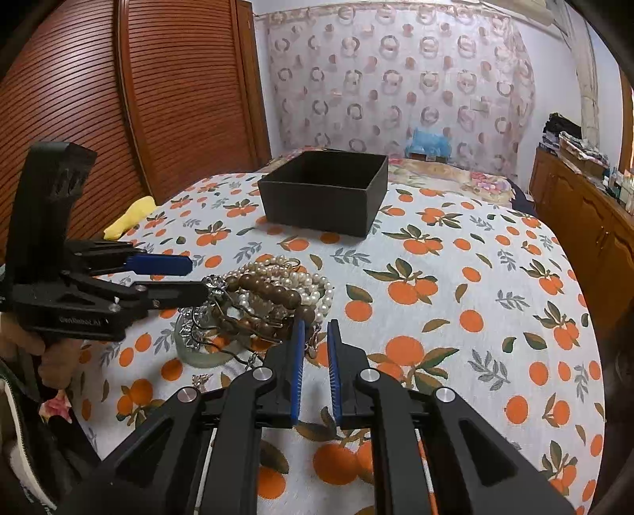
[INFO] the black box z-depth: 232 millimetres
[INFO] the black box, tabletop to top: 57 millimetres
